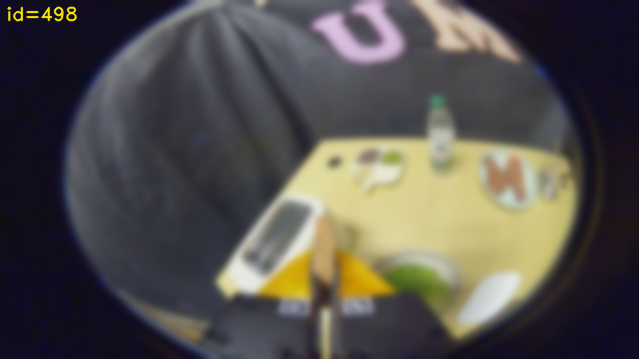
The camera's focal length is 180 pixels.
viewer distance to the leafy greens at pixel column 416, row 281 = 21.1 centimeters
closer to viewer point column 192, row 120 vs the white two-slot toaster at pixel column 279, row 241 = The white two-slot toaster at pixel column 279, row 241
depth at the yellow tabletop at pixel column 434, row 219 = 30.3 centimeters
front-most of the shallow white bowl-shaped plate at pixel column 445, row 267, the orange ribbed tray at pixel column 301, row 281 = The orange ribbed tray
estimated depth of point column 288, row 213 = 27.4 centimeters
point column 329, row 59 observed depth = 47.5 centimeters
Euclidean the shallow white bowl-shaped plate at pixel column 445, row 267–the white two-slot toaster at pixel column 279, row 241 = 29.0 centimeters
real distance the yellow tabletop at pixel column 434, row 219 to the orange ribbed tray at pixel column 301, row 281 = 33.3 centimeters
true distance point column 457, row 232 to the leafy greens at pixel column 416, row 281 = 14.4 centimeters
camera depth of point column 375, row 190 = 44.1 centimeters
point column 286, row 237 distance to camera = 23.9 centimeters
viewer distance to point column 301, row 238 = 22.4 centimeters
